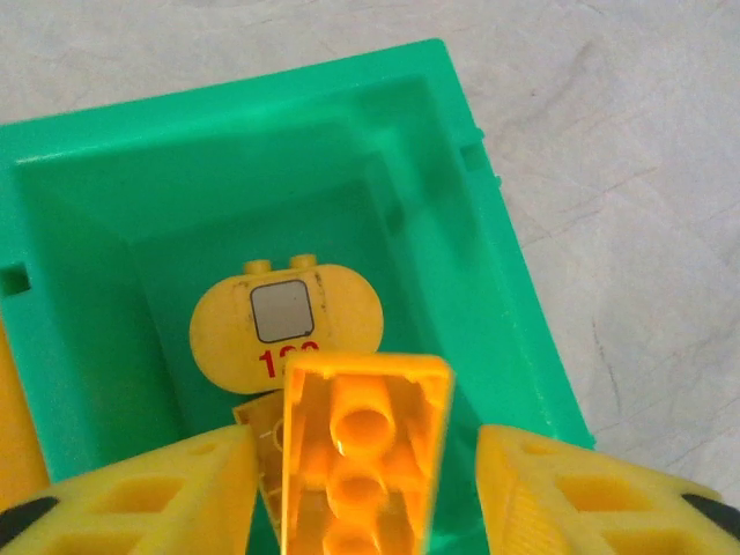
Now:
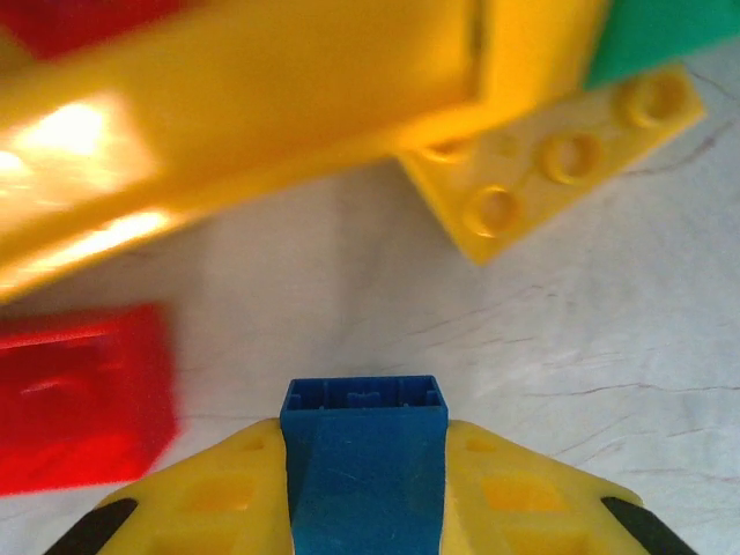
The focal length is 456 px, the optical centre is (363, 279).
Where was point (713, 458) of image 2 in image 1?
out of view
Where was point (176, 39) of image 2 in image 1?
out of view
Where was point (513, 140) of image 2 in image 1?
out of view
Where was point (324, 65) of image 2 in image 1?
out of view
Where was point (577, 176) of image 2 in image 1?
out of view
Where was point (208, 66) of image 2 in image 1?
out of view
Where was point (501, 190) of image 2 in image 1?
out of view
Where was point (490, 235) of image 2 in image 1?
out of view
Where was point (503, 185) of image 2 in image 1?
out of view
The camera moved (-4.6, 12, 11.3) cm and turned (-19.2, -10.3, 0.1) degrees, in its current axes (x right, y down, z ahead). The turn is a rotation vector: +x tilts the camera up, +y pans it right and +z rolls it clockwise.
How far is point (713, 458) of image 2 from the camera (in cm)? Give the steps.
Same point in image 1: out of view, so can't triangulate
Depth ≈ 11.4 cm
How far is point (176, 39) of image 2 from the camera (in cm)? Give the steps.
Same point in image 1: out of view, so can't triangulate
Depth ≈ 5.3 cm
